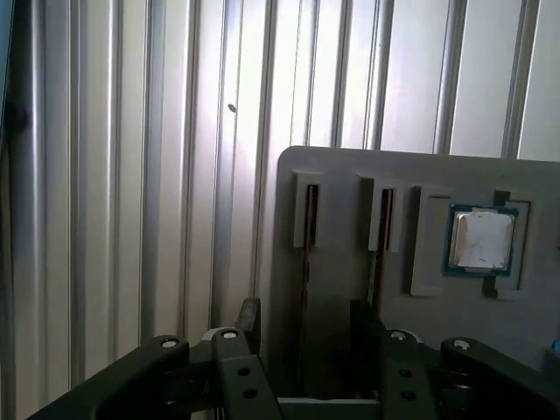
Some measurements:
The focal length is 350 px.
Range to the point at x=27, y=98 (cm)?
approximately 17.9cm
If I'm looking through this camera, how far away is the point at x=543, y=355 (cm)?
approximately 19.8cm
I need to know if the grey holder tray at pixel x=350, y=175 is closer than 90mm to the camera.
no
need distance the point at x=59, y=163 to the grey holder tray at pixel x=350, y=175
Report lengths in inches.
approximately 6.1in
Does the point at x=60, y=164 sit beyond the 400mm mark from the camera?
no
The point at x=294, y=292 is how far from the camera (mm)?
approximately 191mm
